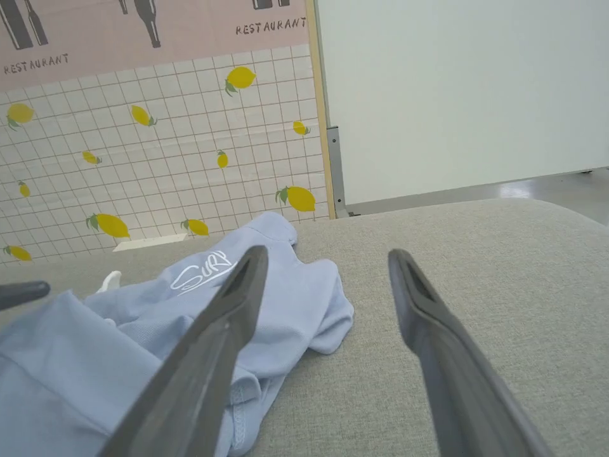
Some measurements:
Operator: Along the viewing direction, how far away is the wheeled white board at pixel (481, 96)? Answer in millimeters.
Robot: Approximately 1052 mm.
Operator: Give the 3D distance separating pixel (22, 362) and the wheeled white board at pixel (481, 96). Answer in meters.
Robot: Approximately 1.287 m.
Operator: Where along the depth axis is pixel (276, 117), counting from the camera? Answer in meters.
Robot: Approximately 0.870 m.
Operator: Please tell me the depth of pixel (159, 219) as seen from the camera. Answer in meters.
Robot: Approximately 0.994 m.
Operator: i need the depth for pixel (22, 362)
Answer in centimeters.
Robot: Approximately 17.8 cm.
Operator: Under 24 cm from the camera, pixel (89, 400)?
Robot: Yep.
